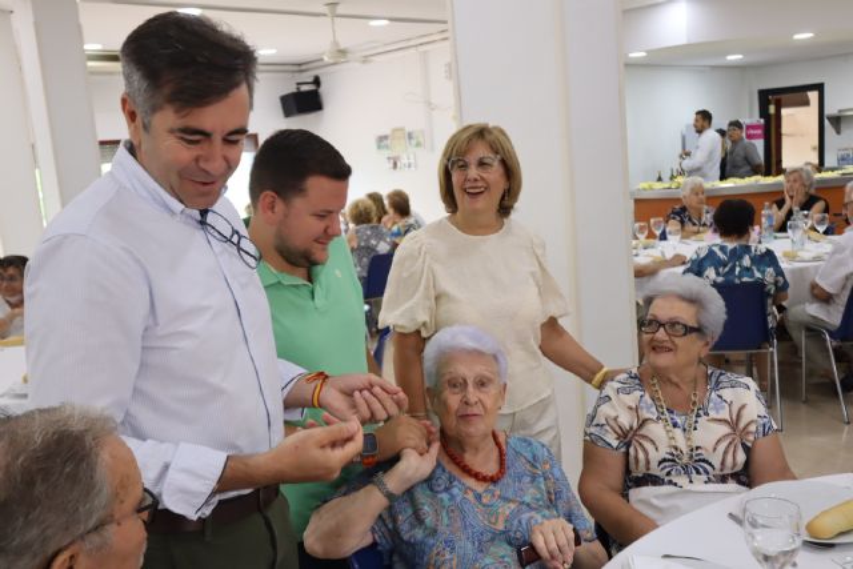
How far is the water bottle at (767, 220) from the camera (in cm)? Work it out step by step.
Opposite edges: (767, 202), (766, 243)
Real size ≈ 33.6 cm
Size in the image = sqrt((767 - 766)^2 + (243 - 202)^2) = 41 px
Focal length ≈ 770 px
Distance from the camera = focal length * real size / size in the image = 770 * 33.6 / 41 = 631.0 cm
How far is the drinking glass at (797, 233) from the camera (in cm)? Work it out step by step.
Opposite edges: (795, 220), (797, 250)
Real size ≈ 23.0 cm
Size in the image = sqrt((797 - 795)^2 + (250 - 220)^2) = 30 px
Distance from the camera = focal length * real size / size in the image = 770 * 23.0 / 30 = 590.3 cm
